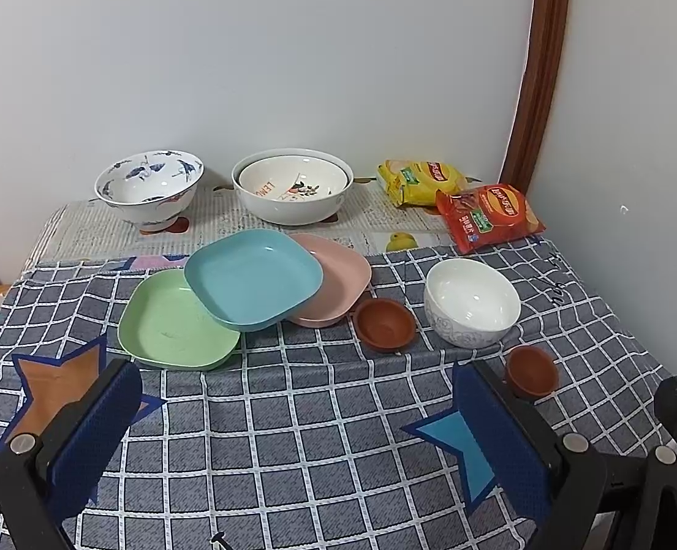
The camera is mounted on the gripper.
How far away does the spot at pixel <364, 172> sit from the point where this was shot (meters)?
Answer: 0.740 meters
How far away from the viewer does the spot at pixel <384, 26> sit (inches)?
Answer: 22.0 inches
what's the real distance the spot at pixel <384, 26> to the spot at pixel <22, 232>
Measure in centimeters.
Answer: 83.3 centimeters
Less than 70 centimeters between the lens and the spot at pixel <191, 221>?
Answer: Yes
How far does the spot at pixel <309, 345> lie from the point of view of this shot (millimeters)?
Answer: 417 millimeters
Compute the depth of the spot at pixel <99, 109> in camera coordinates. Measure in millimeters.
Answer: 508 millimeters
